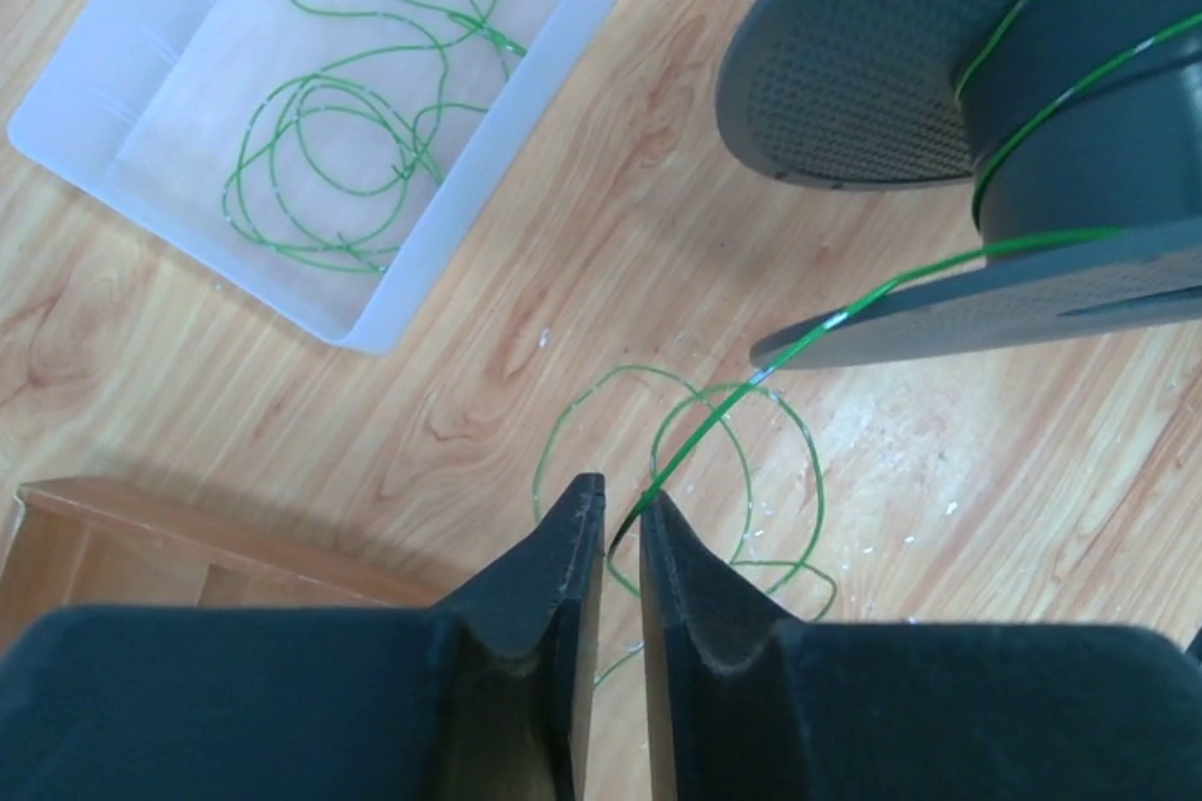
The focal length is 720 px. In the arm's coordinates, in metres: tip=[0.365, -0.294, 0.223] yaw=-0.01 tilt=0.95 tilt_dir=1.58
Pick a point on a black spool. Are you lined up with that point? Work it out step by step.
Black spool: pixel (1174, 157)
Spot straight below the gripper: (631, 477)
Gap right in the picture ≈ 0.100 m
Gap up in the picture ≈ 0.065 m
Picture right, in the arm's axes = (cos(yaw), sin(yaw)) = (cos(-0.01), sin(-0.01)) = (1.000, -0.010)
Picture up, in the arm's axes = (-sin(yaw), cos(yaw)) = (0.010, 1.000)
Move = gap right × picture right + gap up × picture up = 0.100 × (1.000, -0.010) + 0.065 × (0.010, 1.000) = (0.101, 0.064) m
New position = tip + move = (0.365, -0.294) + (0.101, 0.064) = (0.466, -0.230) m
Distance to move = √(0.101² + 0.064²) = 0.120 m
Lined up (within 0.02 m)? 0.120 ≥ 0.02, so no
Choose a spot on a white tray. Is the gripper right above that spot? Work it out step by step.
White tray: pixel (131, 120)
Spot straight below the gripper: (631, 477)
Gap right in the picture ≈ -0.250 m
Gap up in the picture ≈ 0.170 m
Picture right, in the arm's axes = (cos(yaw), sin(yaw)) = (cos(-0.01), sin(-0.01)) = (1.000, -0.010)
Picture up, in the arm's axes = (-sin(yaw), cos(yaw)) = (0.010, 1.000)
Move = gap right × picture right + gap up × picture up = -0.250 × (1.000, -0.010) + 0.170 × (0.010, 1.000) = (-0.248, 0.173) m
New position = tip + move = (0.365, -0.294) + (-0.248, 0.173) = (0.117, -0.121) m
Distance to move = √((-0.248)² + 0.173²) = 0.302 m
Lined up (within 0.02 m)? 0.302 ≥ 0.02, so no
